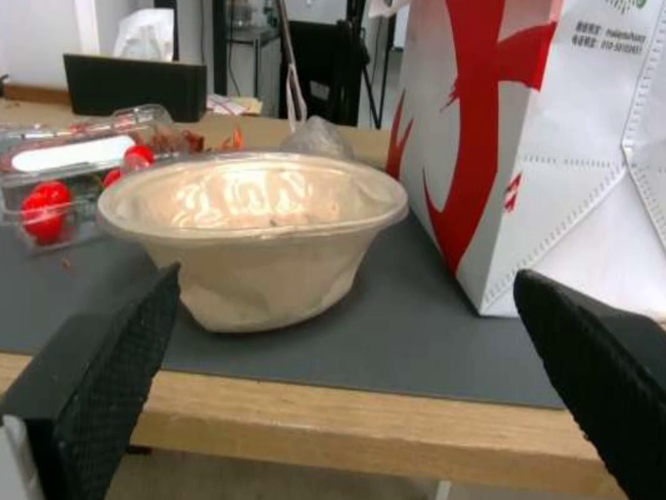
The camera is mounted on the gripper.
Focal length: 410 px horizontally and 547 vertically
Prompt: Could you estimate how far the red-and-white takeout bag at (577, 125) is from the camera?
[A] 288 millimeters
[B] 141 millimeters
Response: A

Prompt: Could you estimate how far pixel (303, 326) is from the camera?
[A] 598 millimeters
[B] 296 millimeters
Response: B

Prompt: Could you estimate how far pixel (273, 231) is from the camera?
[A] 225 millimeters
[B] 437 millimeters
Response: A

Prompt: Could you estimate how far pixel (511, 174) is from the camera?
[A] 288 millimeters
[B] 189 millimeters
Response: A

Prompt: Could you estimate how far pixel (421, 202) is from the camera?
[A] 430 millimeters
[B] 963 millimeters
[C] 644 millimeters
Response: A

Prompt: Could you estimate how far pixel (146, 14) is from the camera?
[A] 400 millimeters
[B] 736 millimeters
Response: B

